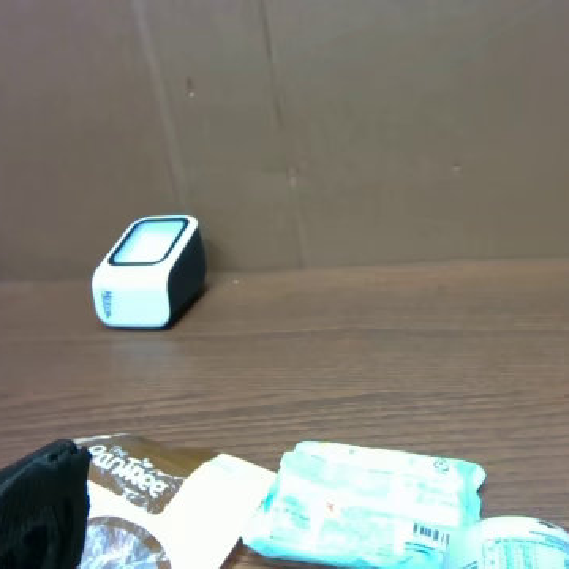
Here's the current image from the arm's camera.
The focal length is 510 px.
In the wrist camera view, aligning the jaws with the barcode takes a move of 32 mm to the right and 156 mm down.
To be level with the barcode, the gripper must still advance 117 mm.
